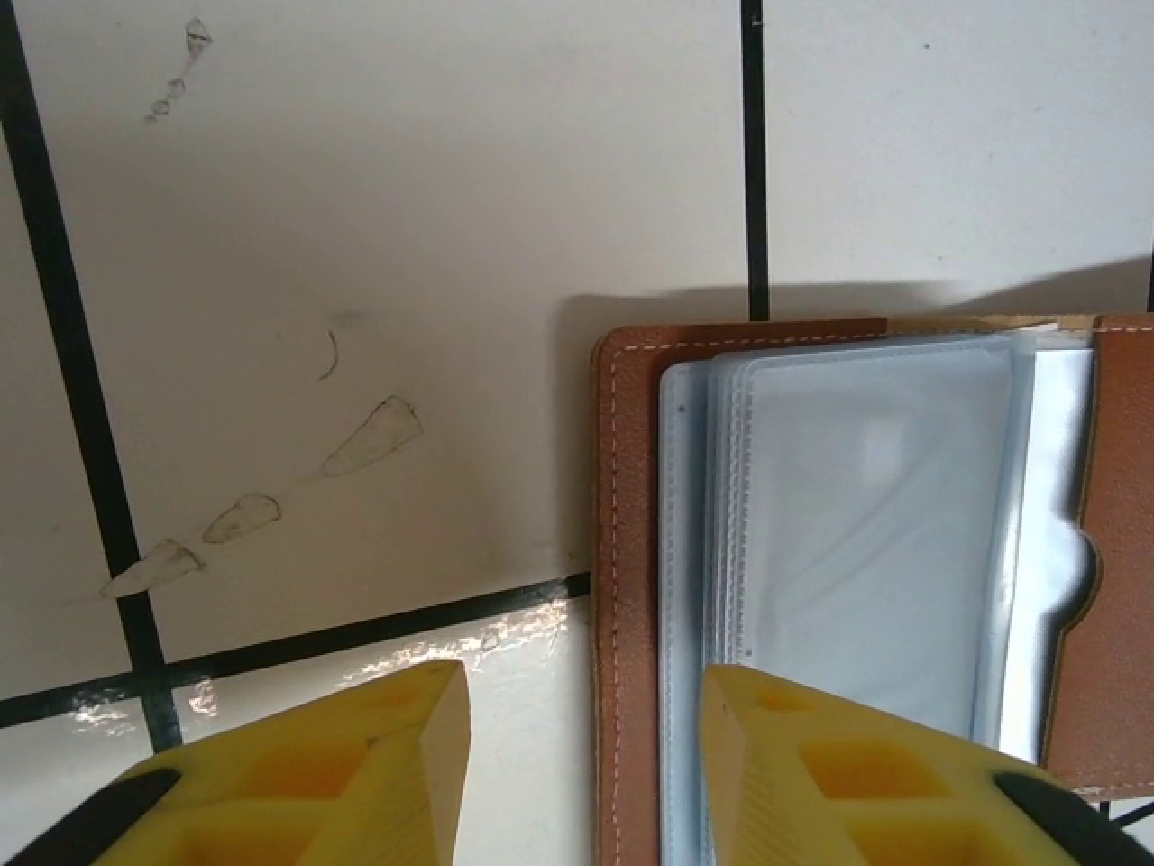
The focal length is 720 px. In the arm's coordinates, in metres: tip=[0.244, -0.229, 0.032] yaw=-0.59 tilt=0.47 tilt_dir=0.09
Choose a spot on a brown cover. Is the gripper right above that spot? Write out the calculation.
Brown cover: pixel (1100, 738)
Going straight down, the gripper lands at: (527, 621)
Error right in the image ≈ 0.123 m
Error up in the image ≈ -0.039 m
Image right, in the arm's axes = (cos(yaw), sin(yaw)) = (cos(-0.59), sin(-0.59)) = (0.831, -0.556)
Image up, in the arm's axes = (-sin(yaw), cos(yaw)) = (0.556, 0.831)
Move = error right × image right + error up × image up = 0.123 × (0.831, -0.556) + (-0.039) × (0.556, 0.831) = (0.081, -0.101) m
Goal = tip + move = (0.244, -0.229) + (0.081, -0.101) = (0.325, -0.330) m
Distance to move = √(0.081² + (-0.101)²) = 0.129 m
Lined up (within 0.02 m)? 0.129 ≥ 0.02, so no
